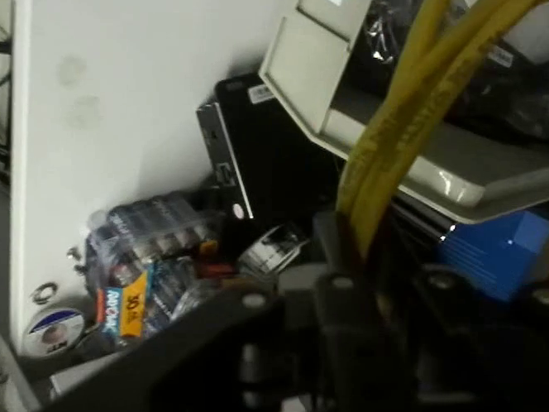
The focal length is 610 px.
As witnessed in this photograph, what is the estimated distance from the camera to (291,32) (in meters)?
0.342

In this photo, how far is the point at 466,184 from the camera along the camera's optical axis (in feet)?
1.010

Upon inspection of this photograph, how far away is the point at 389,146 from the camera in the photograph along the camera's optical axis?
5.67 inches

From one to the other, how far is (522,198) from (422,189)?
0.186 ft

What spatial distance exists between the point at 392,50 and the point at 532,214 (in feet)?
0.476

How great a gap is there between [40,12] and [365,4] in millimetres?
160

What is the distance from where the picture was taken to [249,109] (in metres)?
0.386

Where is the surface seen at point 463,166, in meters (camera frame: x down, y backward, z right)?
(-0.020, -0.321, 0.099)

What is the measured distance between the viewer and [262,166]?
1.287 feet

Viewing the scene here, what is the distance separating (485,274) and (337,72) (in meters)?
0.179

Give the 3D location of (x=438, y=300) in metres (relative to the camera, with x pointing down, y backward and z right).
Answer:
(0.018, -0.117, 0.032)

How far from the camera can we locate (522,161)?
34.8 cm

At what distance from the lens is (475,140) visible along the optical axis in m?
0.358

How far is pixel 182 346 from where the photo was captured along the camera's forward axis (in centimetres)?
10.3

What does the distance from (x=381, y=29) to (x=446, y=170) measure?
0.271ft

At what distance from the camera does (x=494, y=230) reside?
0.399 meters

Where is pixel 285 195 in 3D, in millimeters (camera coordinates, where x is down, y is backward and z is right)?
(-7, -402, 7)

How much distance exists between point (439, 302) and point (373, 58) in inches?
9.61
